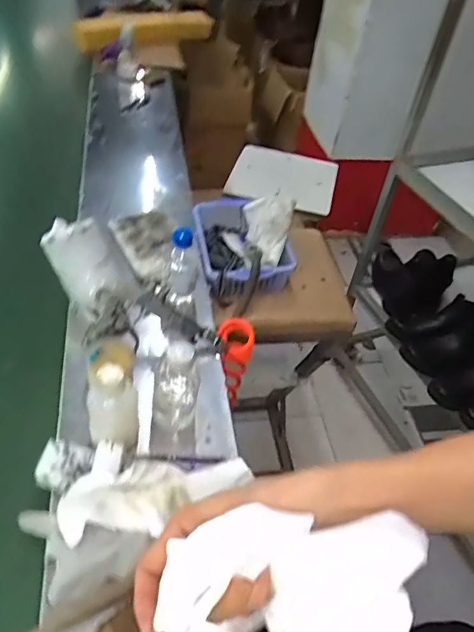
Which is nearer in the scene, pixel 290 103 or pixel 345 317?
pixel 345 317

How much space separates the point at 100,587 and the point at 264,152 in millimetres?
1288

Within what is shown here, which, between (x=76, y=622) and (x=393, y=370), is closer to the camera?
(x=76, y=622)

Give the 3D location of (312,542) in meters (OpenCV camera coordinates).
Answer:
(0.045, 0.134, 0.298)

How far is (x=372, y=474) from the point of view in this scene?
1.110 feet

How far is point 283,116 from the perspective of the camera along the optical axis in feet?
8.762

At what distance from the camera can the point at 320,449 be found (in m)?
1.695

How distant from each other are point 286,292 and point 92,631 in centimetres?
61.7

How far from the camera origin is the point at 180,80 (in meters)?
2.238

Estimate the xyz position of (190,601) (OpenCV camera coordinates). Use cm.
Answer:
(-2.7, 16.4, 29.1)

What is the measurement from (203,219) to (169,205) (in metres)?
0.077

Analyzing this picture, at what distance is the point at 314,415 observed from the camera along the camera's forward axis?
5.490 feet

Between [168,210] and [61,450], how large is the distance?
599 millimetres

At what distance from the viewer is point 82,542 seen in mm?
524

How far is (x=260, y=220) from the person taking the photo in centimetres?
105.3

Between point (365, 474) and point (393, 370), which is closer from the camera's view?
point (365, 474)

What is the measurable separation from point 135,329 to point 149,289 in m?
0.072

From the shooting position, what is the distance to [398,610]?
273 millimetres

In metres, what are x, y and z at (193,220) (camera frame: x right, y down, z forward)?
(-0.090, -0.198, 1.043)

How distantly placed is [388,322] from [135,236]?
0.774 meters

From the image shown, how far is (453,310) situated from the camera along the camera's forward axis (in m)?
1.339

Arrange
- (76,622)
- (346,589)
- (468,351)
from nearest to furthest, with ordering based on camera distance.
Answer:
(346,589) < (76,622) < (468,351)

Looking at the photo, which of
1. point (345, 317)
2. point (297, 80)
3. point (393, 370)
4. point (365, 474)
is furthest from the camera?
point (297, 80)
